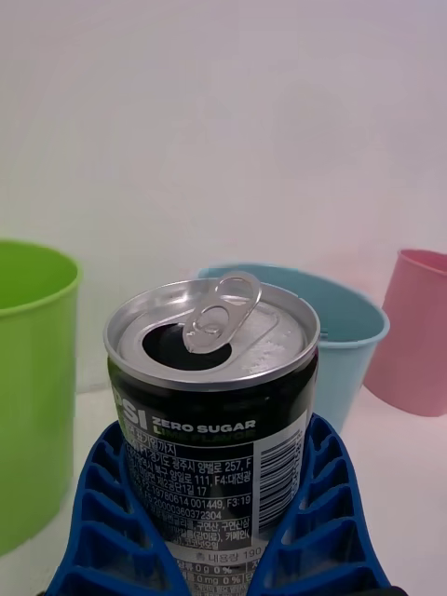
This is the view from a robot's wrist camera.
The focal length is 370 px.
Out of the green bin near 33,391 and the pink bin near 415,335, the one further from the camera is the pink bin.
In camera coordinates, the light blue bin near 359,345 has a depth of 26 centimeters.
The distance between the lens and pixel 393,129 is 58 centimeters.
